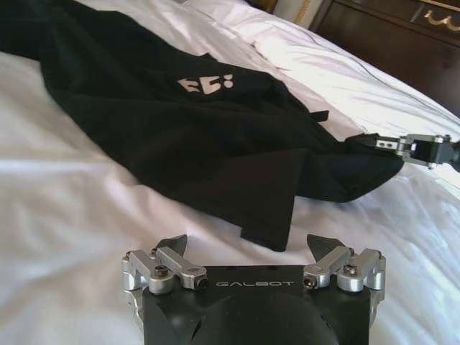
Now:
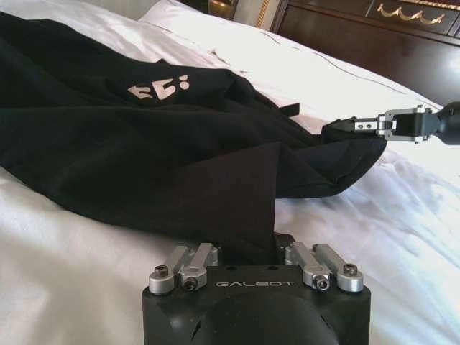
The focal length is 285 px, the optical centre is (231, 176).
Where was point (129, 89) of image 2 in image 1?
[179, 81]
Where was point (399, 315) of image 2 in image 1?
[384, 301]
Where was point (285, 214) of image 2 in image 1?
[303, 209]
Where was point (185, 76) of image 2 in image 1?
[230, 75]
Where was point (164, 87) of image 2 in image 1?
[210, 83]
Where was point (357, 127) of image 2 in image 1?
[378, 144]
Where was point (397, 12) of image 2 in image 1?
[445, 21]
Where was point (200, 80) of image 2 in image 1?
[243, 80]
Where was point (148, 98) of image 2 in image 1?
[195, 92]
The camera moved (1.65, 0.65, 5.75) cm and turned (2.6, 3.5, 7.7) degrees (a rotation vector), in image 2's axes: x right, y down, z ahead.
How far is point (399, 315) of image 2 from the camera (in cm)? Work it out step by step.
Match in image 1: (384, 301)
Lens distortion: small
Without the rotation = (384, 301) rotated by (-2.6, -3.5, -7.7) degrees = (381, 292)
Shift in y = 292 - 315 = -23 px
Pixels from centre = 292 - 176 = 116 px
Depth = (focal length · move down - pixels from centre · move ahead) / shift = (285 · 0.65 - 116 · 5.75) / (-23) = (185.25 - 667) / (-23) = -481.75 / (-23) = 20.9 cm
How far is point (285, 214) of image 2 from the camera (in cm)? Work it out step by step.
Match in image 1: (303, 209)
Lens distortion: small
Without the rotation = (303, 209) rotated by (-2.6, -3.5, -7.7) degrees = (290, 213)
Shift in x = 290 - 285 = 5 px, too small to triangulate
Estimated depth ≈ 28.0 cm
